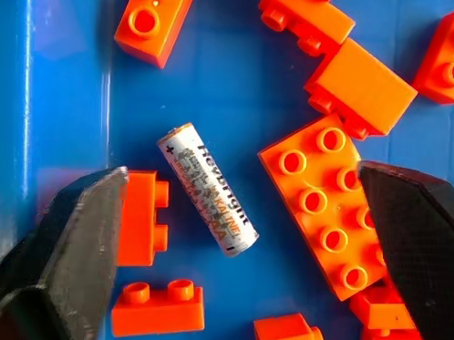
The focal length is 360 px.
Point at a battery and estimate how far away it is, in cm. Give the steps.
Pixel: (183, 148)
Edge pixels: (172, 130), (245, 249)
Size in pixels = √((245 − 172)² + (249 − 130)²) = 140 px
Real size ≈ 4.8 cm
Depth = focal length × real size ÷ size in pixels = 360 × 4.8 ÷ 140 = 12.3 cm
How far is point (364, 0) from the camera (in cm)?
13.8
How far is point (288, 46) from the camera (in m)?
0.135
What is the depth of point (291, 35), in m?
0.135
